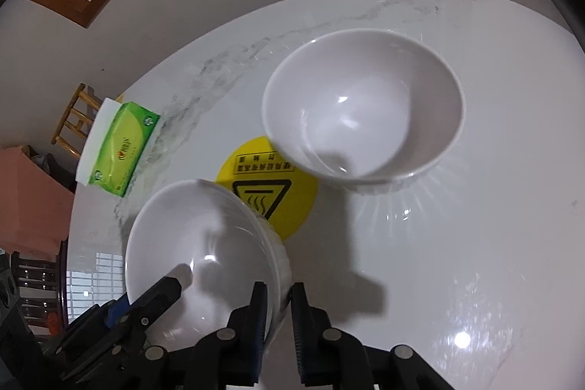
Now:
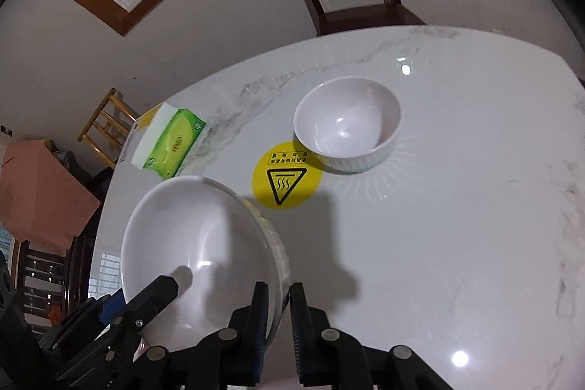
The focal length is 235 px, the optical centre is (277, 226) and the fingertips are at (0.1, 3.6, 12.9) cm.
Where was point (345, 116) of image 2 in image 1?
[352, 93]
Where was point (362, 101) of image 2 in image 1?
[382, 69]
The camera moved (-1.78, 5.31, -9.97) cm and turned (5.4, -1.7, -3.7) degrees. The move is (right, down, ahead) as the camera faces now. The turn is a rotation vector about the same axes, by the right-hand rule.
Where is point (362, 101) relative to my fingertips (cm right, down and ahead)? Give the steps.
Match in image 1: (382, 69)
Lens distortion: too large to triangulate
Depth ≈ 23.7 cm
Right of the camera ≈ 10.1 cm
Down from the camera ≈ -14.7 cm
Offset = (right, down, depth) - fingertips = (10.1, -14.7, 23.7) - (0.1, 3.6, 12.9) = (10.0, -18.3, 10.8) cm
Between the fingers? no
